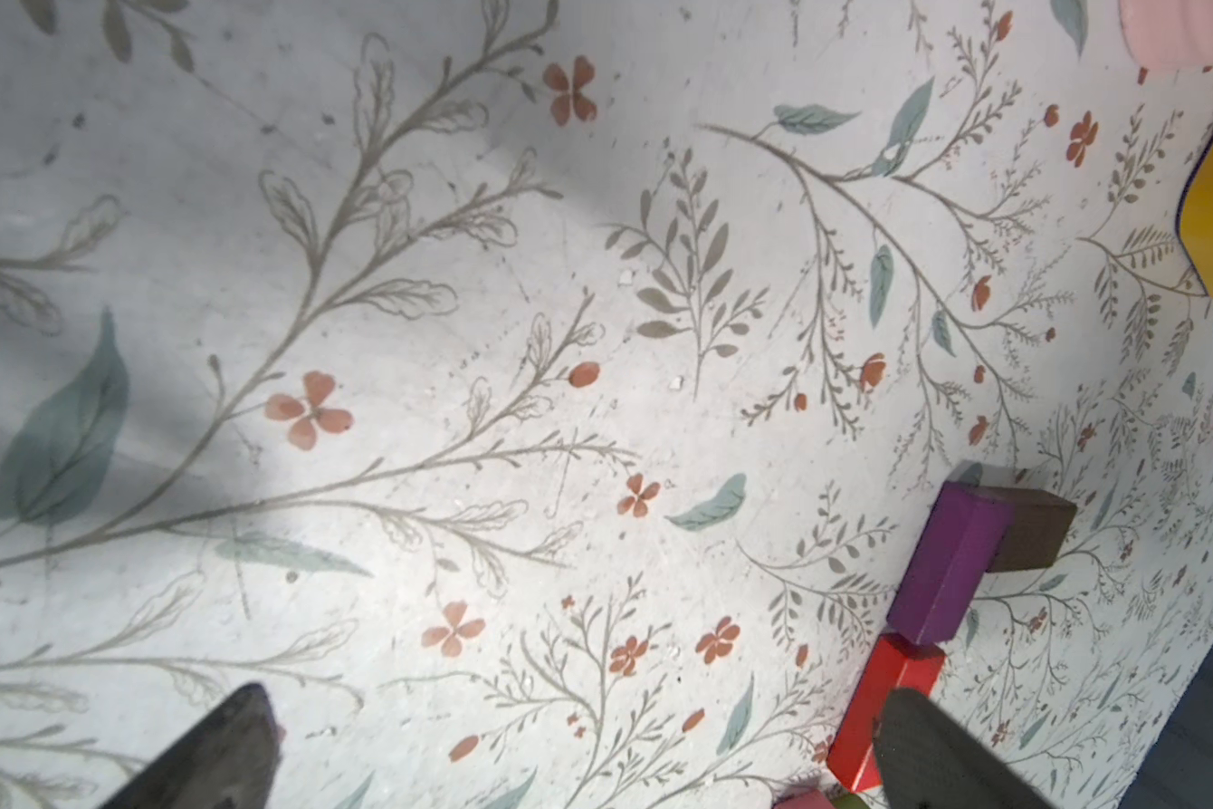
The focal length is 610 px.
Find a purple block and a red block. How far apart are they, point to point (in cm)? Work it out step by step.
Purple block: pixel (965, 525), depth: about 22.4 cm
Red block: pixel (904, 665), depth: about 23.6 cm
Gap across the image: about 5.6 cm
Depth gap = 23.6 - 22.4 = 1.2 cm
Straight-line distance = sqrt(gap across the image^2 + depth gap^2) = sqrt(5.6^2 + 1.2^2) = 5.7 cm
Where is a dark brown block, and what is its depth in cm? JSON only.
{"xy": [1031, 544], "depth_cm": 25.3}
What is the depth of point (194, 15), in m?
0.088
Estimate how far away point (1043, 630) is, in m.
0.334
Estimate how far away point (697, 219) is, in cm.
14.1
